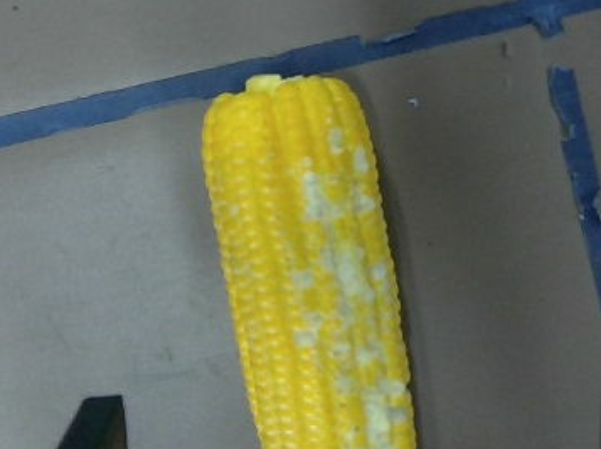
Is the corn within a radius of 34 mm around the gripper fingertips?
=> no
